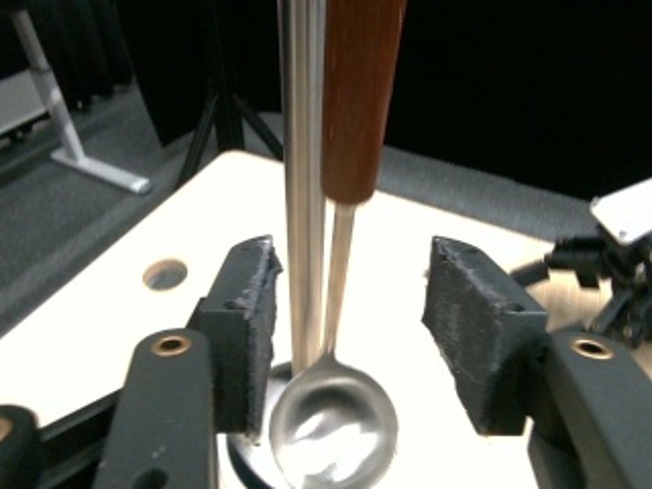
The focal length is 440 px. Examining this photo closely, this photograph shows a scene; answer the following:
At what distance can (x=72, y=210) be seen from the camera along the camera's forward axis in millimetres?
1587

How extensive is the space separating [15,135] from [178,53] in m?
1.033

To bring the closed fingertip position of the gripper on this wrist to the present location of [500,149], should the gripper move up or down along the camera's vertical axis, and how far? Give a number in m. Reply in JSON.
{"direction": "up", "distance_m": 0.288}

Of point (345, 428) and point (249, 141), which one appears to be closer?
point (345, 428)

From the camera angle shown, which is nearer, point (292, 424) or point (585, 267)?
point (292, 424)

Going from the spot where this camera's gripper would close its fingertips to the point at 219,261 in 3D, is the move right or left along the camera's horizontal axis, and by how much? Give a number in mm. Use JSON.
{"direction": "left", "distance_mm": 128}

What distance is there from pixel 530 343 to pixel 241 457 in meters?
0.325

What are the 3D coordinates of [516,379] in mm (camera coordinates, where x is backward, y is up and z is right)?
(-77, -24, 33)

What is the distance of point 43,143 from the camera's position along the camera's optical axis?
6.220 feet

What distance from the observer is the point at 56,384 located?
38.4cm

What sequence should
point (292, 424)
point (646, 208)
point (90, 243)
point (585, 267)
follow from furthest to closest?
point (90, 243) → point (585, 267) → point (646, 208) → point (292, 424)

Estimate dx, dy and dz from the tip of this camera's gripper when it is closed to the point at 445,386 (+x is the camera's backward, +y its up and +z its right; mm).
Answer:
(-288, -120, 101)

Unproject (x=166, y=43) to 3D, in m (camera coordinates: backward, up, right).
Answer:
(-1.383, 0.637, -0.508)

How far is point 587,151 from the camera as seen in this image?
1230 millimetres

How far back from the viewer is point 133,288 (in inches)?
18.35

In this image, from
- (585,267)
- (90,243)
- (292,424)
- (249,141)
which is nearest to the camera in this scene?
(292,424)

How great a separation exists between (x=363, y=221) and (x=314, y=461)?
351 mm

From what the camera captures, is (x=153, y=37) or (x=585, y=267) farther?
(x=153, y=37)

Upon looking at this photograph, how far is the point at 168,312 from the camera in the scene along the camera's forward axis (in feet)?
1.462

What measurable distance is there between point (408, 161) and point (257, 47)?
2.292 ft

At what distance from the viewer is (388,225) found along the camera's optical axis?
1.821 ft

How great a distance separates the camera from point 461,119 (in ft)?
4.292

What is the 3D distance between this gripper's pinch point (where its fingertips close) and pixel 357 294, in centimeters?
36.5

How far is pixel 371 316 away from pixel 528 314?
1.265 ft

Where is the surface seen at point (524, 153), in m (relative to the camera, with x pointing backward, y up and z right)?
(-1.298, 0.264, 0.577)

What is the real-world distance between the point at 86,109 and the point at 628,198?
2.355 m

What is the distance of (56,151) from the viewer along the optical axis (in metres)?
1.815
